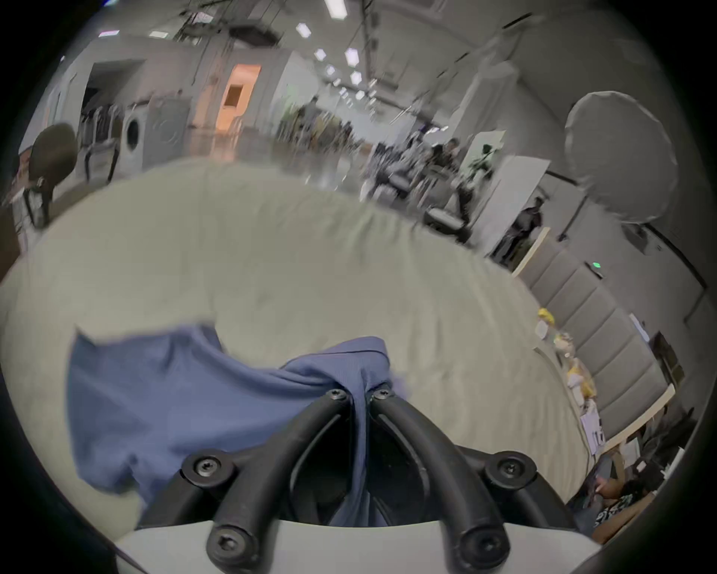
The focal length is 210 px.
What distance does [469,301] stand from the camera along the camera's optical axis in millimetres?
627

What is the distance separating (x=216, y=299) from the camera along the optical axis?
27.7cm

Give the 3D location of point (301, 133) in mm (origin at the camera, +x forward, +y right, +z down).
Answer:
(4538, -1506, -4066)

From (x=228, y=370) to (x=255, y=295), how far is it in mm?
171

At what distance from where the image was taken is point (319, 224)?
62.3cm

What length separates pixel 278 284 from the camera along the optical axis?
0.360 meters

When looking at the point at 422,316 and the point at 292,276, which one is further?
the point at 422,316

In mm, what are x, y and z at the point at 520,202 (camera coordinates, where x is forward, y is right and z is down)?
(2143, 2133, -1129)

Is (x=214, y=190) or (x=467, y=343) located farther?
(x=214, y=190)

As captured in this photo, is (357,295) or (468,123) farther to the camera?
(468,123)

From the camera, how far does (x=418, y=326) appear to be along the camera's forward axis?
431mm

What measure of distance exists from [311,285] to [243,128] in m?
7.066

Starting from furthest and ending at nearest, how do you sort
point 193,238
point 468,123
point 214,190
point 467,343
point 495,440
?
point 468,123, point 214,190, point 467,343, point 193,238, point 495,440

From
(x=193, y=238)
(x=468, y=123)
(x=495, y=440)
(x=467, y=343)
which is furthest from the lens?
(x=468, y=123)

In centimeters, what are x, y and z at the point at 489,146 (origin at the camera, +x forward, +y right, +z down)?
(282.9, 238.4, -258.3)

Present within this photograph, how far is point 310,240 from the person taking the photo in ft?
1.712

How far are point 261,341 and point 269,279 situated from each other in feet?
0.432

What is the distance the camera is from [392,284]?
1.687 feet

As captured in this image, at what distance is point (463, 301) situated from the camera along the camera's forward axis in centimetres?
60.9

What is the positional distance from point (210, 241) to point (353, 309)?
0.327 meters

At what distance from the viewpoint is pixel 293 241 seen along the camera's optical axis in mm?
488

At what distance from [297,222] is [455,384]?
56.1cm

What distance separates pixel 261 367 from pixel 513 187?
352.9cm
